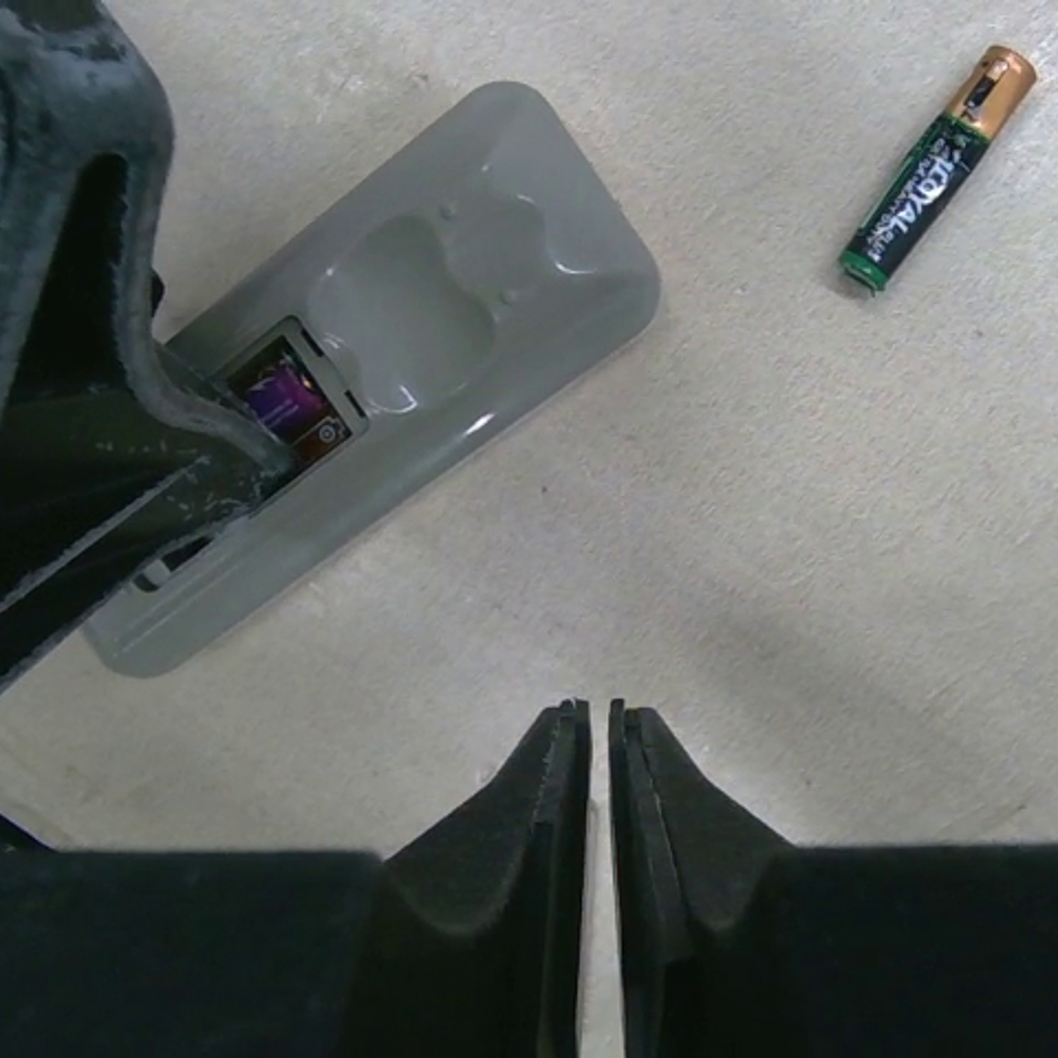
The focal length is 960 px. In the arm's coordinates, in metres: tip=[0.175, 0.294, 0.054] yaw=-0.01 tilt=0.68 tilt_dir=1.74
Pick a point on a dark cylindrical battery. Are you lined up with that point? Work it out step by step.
Dark cylindrical battery: at (942, 159)
Where the gripper would land if lowered straight down: (632, 643)
Gap right in the picture ≈ 0.053 m
Gap up in the picture ≈ 0.089 m
Picture right, in the arm's axes = (cos(yaw), sin(yaw)) = (cos(-0.01), sin(-0.01)) = (1.000, -0.010)
Picture up, in the arm's axes = (-sin(yaw), cos(yaw)) = (0.010, 1.000)
Move = gap right · picture right + gap up · picture up = 0.053 · (1.000, -0.010) + 0.089 · (0.010, 1.000) = (0.054, 0.088) m
Goal = tip + move = (0.175, 0.294) + (0.054, 0.088) = (0.229, 0.382) m
Length of the move = √(0.054² + 0.088²) = 0.103 m
Lined up (within 0.02 m)? 0.103 ≥ 0.02, so no
